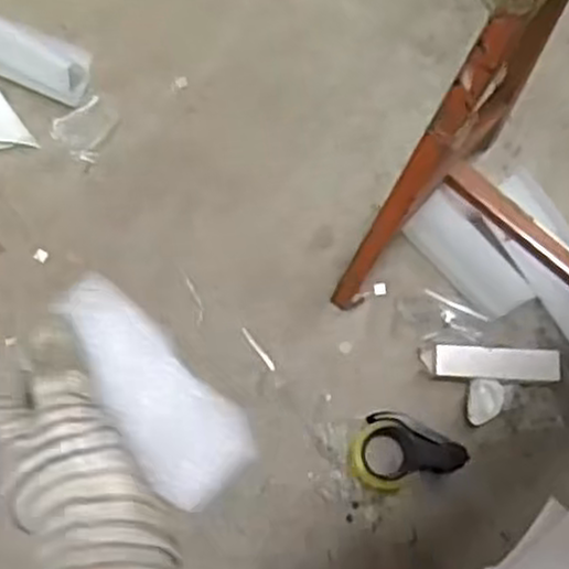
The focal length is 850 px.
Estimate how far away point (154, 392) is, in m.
0.361
